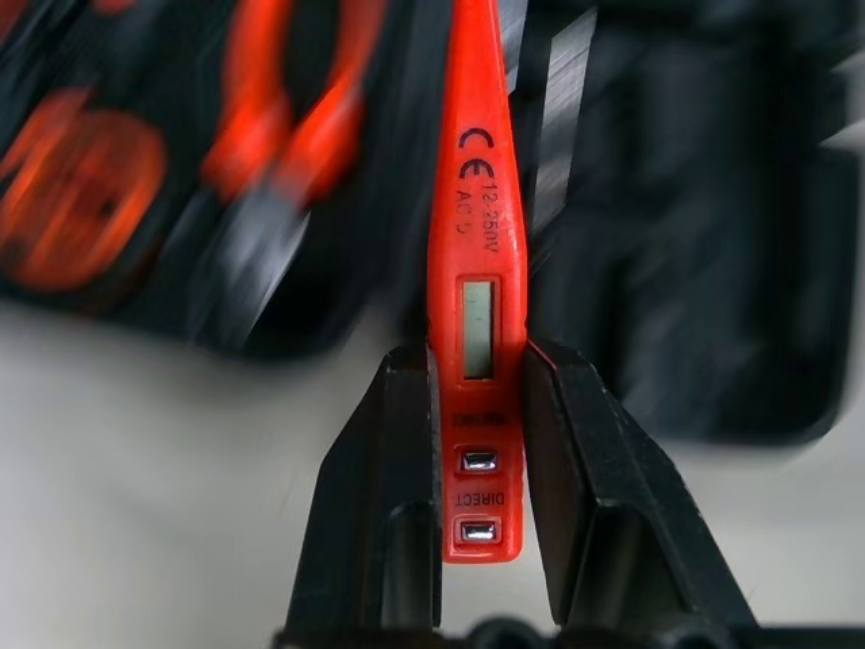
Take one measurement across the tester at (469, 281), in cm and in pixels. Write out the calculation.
Real span ~ 1.6 cm
Edge pixels: (429, 281), (526, 281)
Apparent span = 526 - 429 = 97 px
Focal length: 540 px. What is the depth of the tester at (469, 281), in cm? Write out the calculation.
Depth = focal length * real span / apparent span = 540 * 1.6 / 97 = 8.9 cm
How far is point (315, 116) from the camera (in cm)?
16.2
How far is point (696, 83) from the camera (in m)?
0.17
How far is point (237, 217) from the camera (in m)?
0.16
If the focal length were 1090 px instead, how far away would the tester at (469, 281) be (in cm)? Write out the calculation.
Depth = focal length * real span / apparent span = 1090 * 1.6 / 97 = 18.0 cm
